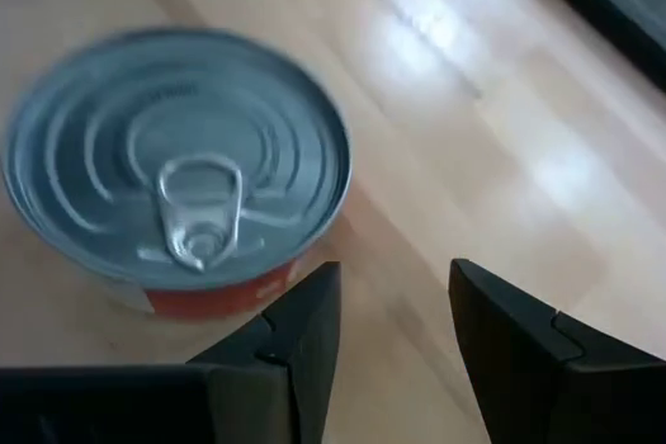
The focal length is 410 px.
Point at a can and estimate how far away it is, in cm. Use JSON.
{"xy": [178, 151], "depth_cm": 11.1}
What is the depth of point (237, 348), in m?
0.06
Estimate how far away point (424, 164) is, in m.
0.18
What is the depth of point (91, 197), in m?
0.10
